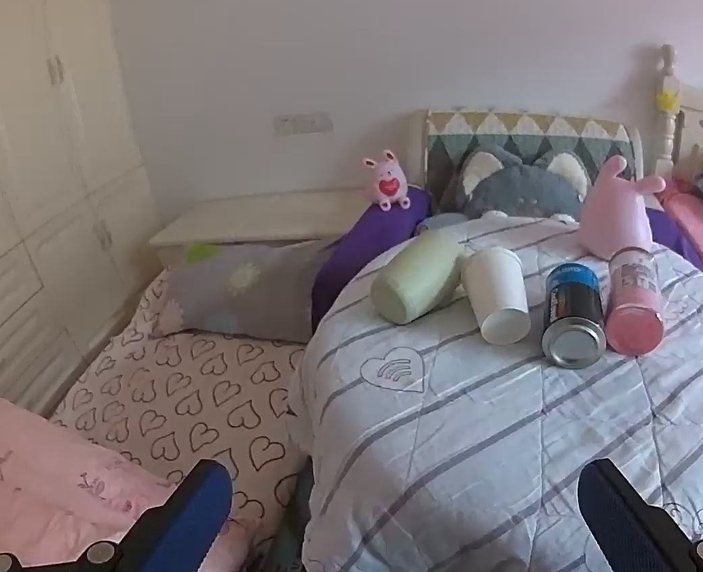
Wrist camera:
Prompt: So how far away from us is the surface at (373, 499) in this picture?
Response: 32.4 cm.

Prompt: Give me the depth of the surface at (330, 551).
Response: 34.8 cm.

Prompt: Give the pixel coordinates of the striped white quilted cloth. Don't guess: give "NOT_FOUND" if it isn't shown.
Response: (514, 438)

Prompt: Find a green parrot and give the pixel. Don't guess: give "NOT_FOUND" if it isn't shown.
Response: NOT_FOUND

